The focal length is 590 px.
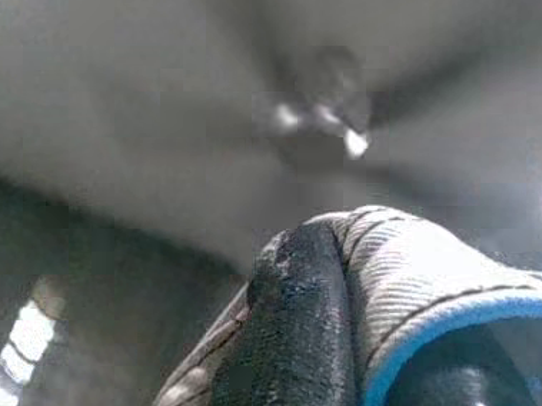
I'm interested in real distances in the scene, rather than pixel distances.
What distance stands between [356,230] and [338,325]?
2.9 cm

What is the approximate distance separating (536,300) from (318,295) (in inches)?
0.97

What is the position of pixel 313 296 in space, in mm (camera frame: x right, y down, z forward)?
(5, 11, 69)

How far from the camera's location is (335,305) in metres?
0.068

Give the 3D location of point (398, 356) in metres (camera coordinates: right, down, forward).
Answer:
(0.012, 0.015, 0.055)

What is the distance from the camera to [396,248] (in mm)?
77

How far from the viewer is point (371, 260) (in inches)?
3.05

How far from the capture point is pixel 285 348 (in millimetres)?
61

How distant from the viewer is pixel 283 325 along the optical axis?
0.211ft

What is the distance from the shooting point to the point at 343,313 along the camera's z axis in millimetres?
67

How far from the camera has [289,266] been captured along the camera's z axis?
2.99 inches

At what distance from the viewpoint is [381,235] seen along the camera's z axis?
8.5 centimetres

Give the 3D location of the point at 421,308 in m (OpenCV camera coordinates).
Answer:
(0.015, 0.011, 0.057)

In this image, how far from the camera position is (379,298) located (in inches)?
2.51
